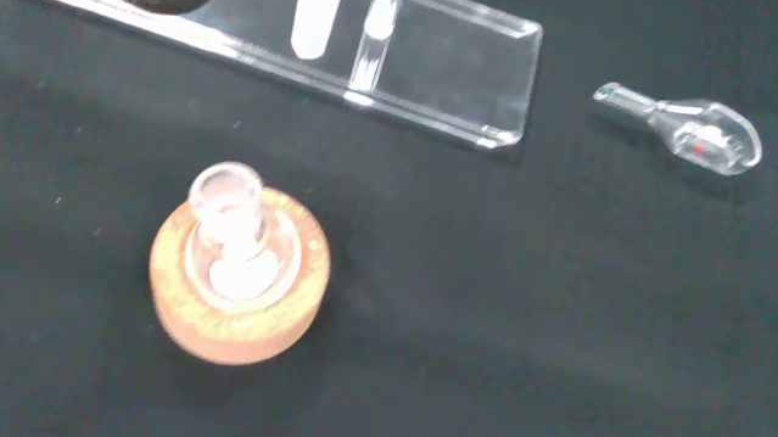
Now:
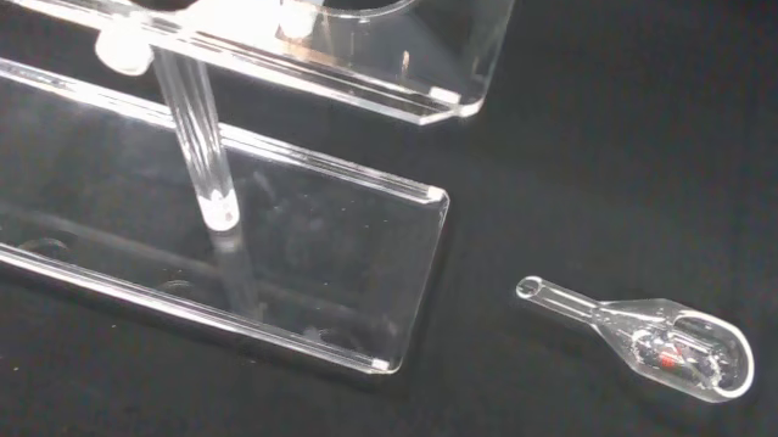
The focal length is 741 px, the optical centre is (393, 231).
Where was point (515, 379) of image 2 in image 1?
[597, 155]
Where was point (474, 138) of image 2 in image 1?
out of view
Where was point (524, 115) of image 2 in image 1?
out of view
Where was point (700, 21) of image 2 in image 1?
out of view
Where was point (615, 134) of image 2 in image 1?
[649, 0]
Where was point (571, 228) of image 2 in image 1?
[625, 60]
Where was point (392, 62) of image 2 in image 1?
out of view
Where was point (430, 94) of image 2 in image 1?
out of view
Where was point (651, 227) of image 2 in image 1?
[680, 64]
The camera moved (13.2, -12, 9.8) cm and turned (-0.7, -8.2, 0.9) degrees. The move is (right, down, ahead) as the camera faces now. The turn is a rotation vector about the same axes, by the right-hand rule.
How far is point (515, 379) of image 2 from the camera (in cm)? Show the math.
Same point in image 1: (597, 155)
Lens distortion: small
Without the rotation = (597, 155) rotated by (0.7, 8.2, -0.9) degrees = (716, 137)
Disparity in y = 137 - 379 = -242 px
Pixels from centre = 137 - 231 = -94 px
Depth = (focal length · move down - pixels from centre · move ahead) / disparity = (741 · (-12) - (-94) · 9.8) / (-242) = (-8892 - (-921.2)) / (-242) = -7970.8 / (-242) = 32.9 cm
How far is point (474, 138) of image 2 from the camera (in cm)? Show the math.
Same point in image 1: out of view, so can't triangulate
Depth by eye ≈ 38.5 cm
